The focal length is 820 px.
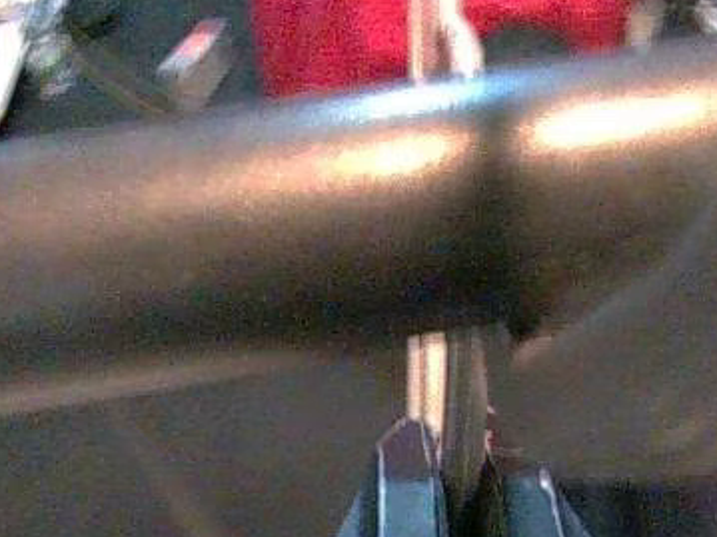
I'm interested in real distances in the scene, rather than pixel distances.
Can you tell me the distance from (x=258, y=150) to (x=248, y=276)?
0.011 meters

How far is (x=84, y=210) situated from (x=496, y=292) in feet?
0.121

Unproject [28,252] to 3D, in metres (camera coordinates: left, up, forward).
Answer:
(0.028, 0.001, 0.072)

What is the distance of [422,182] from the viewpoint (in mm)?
70

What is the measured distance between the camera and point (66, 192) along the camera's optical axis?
0.074m

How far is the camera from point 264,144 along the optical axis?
72mm

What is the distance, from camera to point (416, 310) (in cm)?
7.3

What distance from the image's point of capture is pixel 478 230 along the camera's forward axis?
0.071 meters

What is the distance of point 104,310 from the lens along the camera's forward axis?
0.073 meters

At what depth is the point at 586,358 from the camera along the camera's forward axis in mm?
75

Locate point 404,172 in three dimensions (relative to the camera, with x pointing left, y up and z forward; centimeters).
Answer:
(-0.4, 0.8, 7.0)

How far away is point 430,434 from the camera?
9.4cm

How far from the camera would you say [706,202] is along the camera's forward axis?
7.2 cm

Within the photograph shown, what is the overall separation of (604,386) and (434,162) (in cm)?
2.6

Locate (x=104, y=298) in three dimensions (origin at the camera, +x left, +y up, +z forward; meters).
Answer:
(0.022, -0.003, 0.072)

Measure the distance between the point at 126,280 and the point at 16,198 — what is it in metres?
0.012
